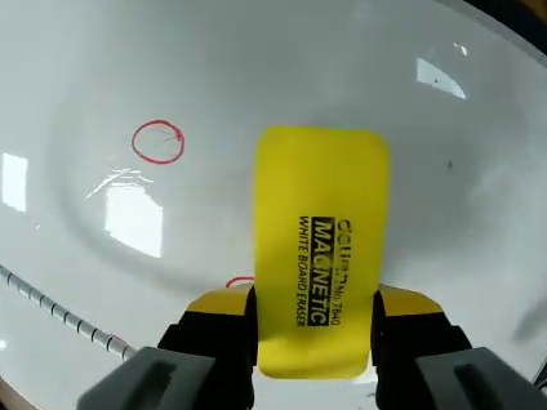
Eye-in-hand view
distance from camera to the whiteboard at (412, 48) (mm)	138
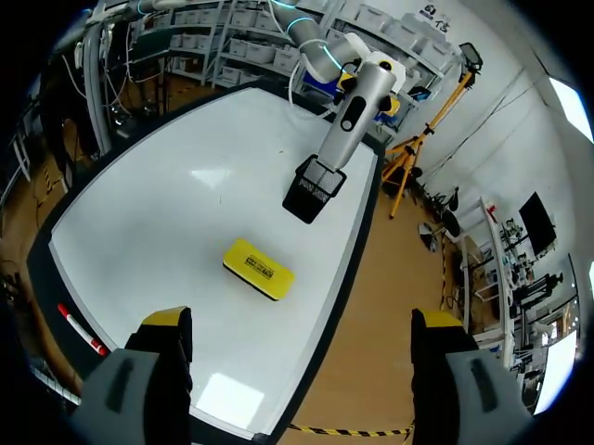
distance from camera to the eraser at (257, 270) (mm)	278
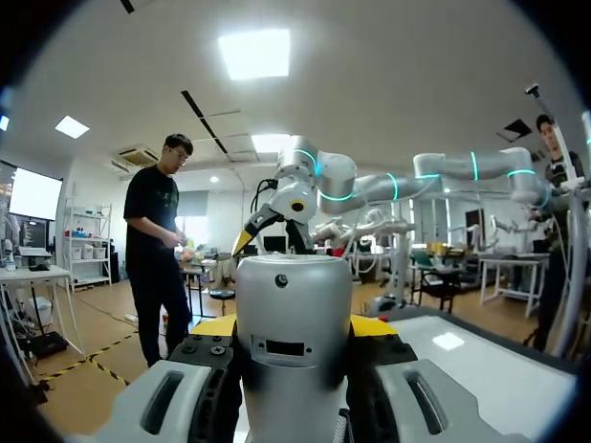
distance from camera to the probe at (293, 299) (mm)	69
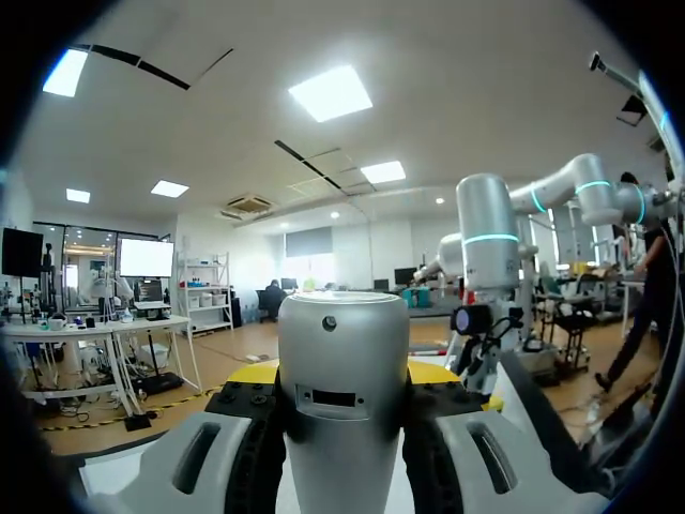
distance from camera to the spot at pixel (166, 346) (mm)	2735
